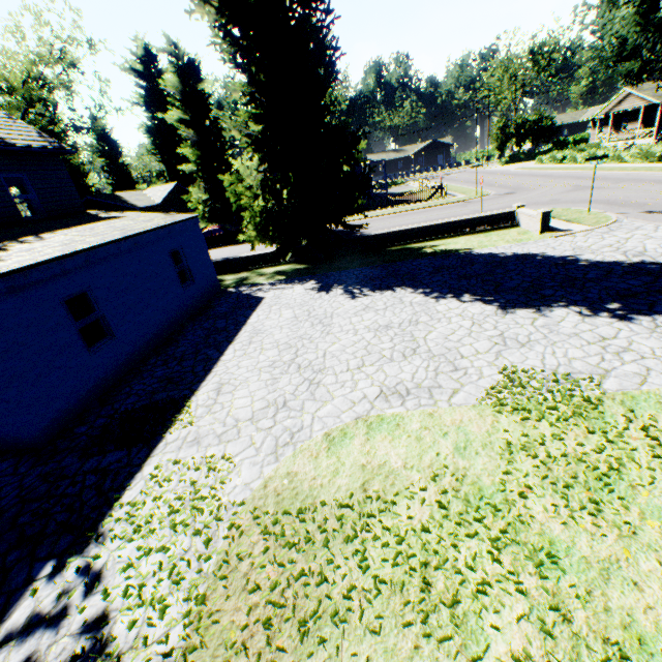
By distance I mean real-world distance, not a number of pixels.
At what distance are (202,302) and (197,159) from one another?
2241 centimetres

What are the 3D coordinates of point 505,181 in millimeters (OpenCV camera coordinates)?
(18282, -15678, 34719)

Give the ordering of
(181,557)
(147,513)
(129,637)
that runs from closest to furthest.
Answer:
(129,637) → (181,557) → (147,513)

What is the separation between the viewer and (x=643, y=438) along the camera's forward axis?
4570mm

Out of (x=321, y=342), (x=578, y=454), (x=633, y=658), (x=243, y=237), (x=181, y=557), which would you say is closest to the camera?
(x=633, y=658)

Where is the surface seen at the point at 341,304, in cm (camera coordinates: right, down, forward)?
(37, -90, 1130)

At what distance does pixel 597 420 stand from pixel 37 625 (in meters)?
7.82

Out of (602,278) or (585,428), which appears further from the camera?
(602,278)

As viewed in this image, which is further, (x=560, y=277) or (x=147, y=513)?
(x=560, y=277)

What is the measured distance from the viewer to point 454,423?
18.0 feet

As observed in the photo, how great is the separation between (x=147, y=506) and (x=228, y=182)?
1321 centimetres

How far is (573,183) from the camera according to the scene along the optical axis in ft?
83.5

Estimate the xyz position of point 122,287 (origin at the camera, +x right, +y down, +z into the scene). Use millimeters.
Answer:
(-6164, -1300, 9789)

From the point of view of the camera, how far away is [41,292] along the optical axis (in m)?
7.40

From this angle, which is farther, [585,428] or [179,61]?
[179,61]

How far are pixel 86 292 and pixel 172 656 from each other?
8542 mm

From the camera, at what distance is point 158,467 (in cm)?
578

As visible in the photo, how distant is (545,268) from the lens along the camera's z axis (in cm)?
1092

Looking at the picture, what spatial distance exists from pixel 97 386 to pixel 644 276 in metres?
14.9

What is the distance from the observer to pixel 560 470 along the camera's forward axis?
4.41 m

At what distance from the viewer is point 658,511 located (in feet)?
12.3

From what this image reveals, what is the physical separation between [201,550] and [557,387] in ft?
20.2

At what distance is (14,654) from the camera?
3.62 meters
